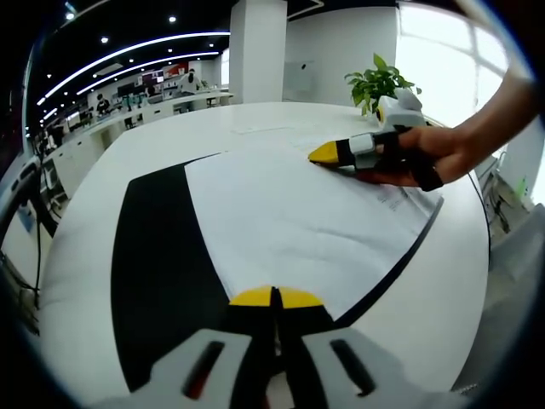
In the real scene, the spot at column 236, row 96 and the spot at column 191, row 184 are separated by 2.869m, point to point.
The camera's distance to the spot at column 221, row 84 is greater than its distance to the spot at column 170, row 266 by 5.276m.
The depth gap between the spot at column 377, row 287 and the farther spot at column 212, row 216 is 0.060m.
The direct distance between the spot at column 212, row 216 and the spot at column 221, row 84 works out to 7.143m.
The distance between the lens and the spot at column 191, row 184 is 0.230m.
